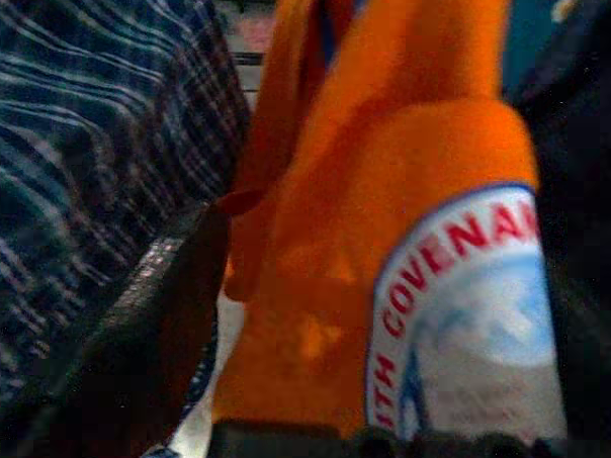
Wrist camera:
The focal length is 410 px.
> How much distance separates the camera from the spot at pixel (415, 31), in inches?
Roughly 3.6 in from the viewpoint.
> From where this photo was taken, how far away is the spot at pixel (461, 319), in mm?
It's roughly 64 mm from the lens.
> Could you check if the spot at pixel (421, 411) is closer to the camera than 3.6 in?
Yes
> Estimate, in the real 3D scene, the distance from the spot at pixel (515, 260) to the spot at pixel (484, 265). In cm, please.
About 0.5 cm apart.
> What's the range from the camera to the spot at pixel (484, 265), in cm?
Approximately 6.4 cm.
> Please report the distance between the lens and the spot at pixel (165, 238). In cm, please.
The camera is 7.6 cm from the spot at pixel (165, 238).
